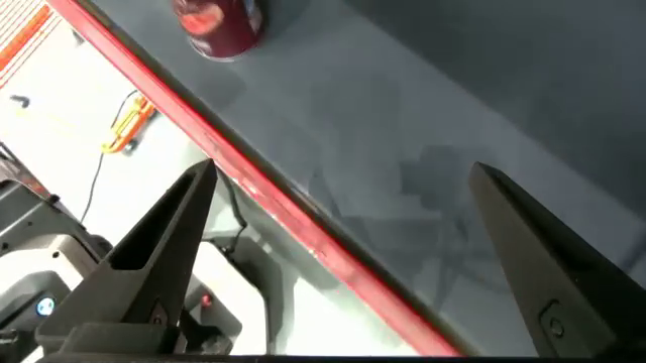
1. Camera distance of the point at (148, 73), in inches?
11.2 inches.
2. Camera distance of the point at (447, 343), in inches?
8.9 inches.
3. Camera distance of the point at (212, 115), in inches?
10.9 inches.
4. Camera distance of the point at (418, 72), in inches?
10.6 inches.
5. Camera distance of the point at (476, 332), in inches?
8.9 inches.
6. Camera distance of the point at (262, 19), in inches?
11.4 inches.
